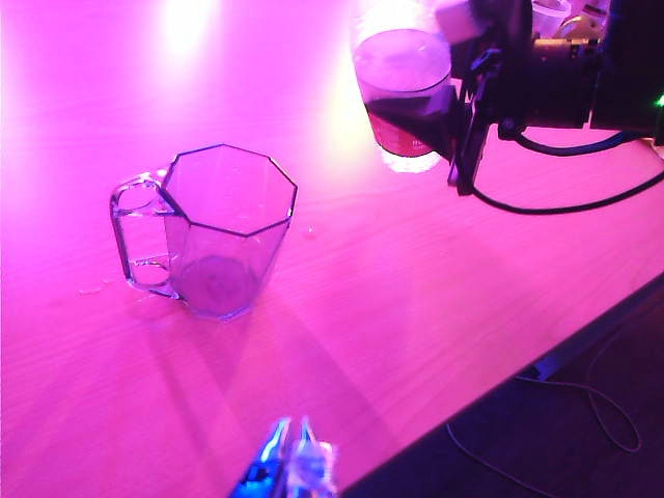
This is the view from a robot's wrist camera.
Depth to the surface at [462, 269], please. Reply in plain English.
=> Looking through the camera, the surface at [462, 269] is about 455 millimetres away.
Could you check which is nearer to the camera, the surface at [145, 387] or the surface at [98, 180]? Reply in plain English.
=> Depth-wise, of the surface at [145, 387] and the surface at [98, 180], the nearer is the surface at [145, 387].
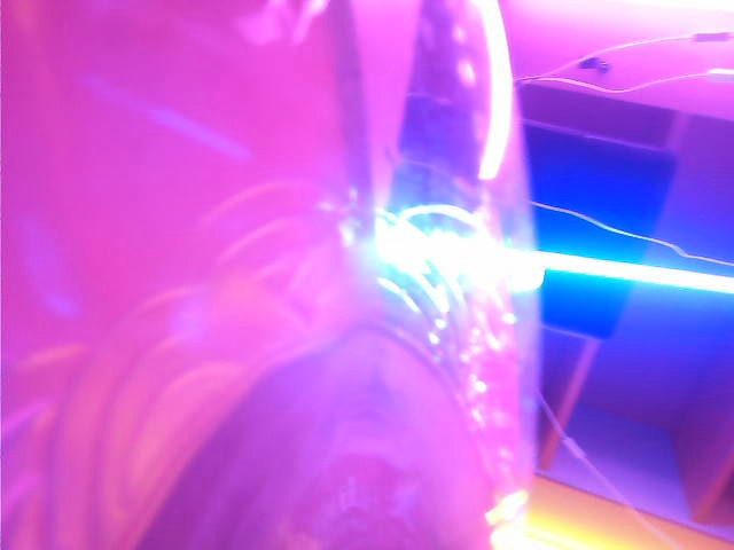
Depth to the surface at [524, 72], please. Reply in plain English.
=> Looking through the camera, the surface at [524, 72] is about 1161 millimetres away.
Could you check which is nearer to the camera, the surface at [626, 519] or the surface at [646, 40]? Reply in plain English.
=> Depth-wise, of the surface at [626, 519] and the surface at [646, 40], the nearer is the surface at [646, 40].
